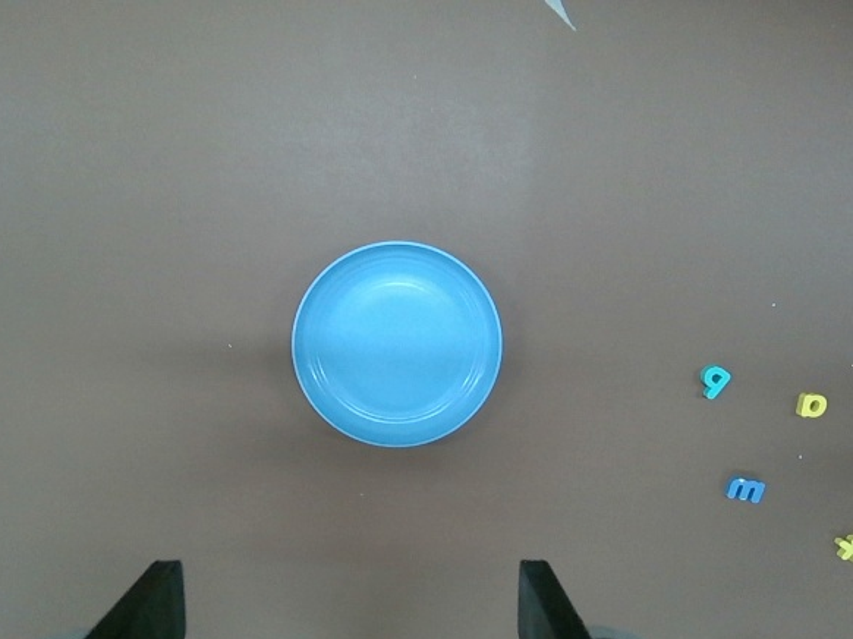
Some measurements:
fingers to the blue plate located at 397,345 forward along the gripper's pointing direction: 0.39 m
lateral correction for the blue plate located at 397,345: right
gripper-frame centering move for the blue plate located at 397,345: right by 0.02 m, up by 0.04 m
